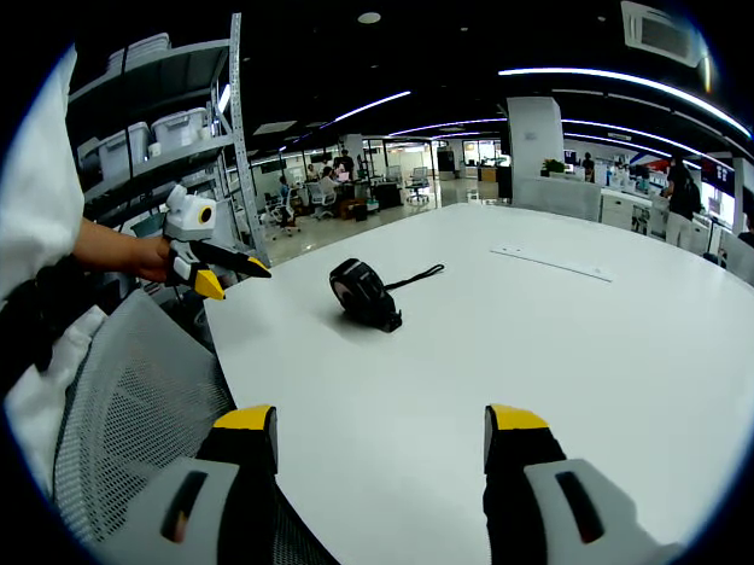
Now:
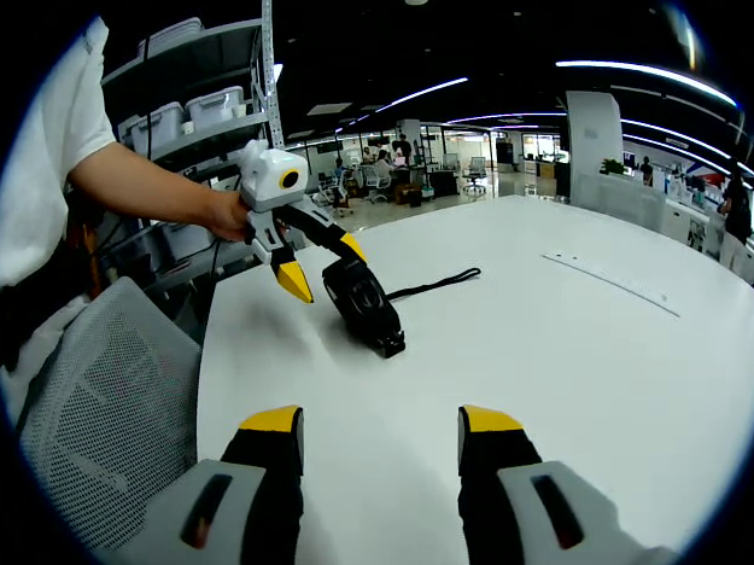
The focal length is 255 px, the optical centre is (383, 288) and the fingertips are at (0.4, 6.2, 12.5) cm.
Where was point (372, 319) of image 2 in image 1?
[377, 302]
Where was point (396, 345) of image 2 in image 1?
[397, 321]
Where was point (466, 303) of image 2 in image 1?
[438, 291]
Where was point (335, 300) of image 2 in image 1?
[343, 293]
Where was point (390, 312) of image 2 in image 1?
[388, 298]
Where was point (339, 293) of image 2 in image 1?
[350, 285]
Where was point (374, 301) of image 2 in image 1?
[379, 289]
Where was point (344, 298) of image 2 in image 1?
[354, 288]
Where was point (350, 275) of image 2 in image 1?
[358, 272]
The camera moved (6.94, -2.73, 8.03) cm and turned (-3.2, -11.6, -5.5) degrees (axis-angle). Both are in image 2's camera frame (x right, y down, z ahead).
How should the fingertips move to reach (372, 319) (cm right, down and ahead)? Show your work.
In image 1: (377, 302)
Lens distortion: small
Without the rotation = (377, 302) rotated by (3.2, 11.6, 5.5) degrees = (428, 290)
Parallax in x = 428 − 372 = 56 px
Pixels from centre = 428 − 383 = 45 px
Depth = (focal length × move right − pixels from centre × move ahead) ÷ parallax = (255 × 6.94 − 45 × 8.03) ÷ 56 = (1769.7 − 361.35) ÷ 56 = 1408.35 ÷ 56 = 25.1 cm
Right of the camera = (x − centre x) × depth ÷ focal length = (372 − 383) × 25.1 ÷ 255 = -1.1 cm
Down from the camera = (y − centre y) × depth ÷ focal length = (319 − 288) × 25.1 ÷ 255 = 3.1 cm
From the fingertips = (right, down, depth) − fingertips = (-1.1, 3.1, 25.1) − (0.4, 6.2, 12.5) = (-1.5, -3.1, 12.6) cm
Would closing now pinch that exact spot? no
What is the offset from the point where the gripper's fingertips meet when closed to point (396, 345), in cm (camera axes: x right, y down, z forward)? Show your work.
In image 1: (397, 321)
Lens distortion: small
Without the rotation = (397, 321) rotated by (3.2, 11.6, 5.5) degrees = (447, 311)
Parallax in x = 447 − 396 = 51 px
Pixels from centre = 447 − 383 = 64 px
Depth = (focal length × move right − pixels from centre × move ahead) ÷ parallax = (255 × 6.94 − 64 × 8.03) ÷ 51 = (1769.7 − 513.92) ÷ 51 = 1255.78 ÷ 51 = 24.6 cm
Right of the camera = (x − centre x) × depth ÷ focal length = (396 − 383) × 24.6 ÷ 255 = 1.3 cm
Down from the camera = (y − centre y) × depth ÷ focal length = (345 − 288) × 24.6 ÷ 255 = 5.5 cm
From the fingertips = (right, down, depth) − fingertips = (1.3, 5.5, 24.6) − (0.4, 6.2, 12.5) = (0.9, -0.7, 12.1) cm
Would closing now pinch that exact spot? no
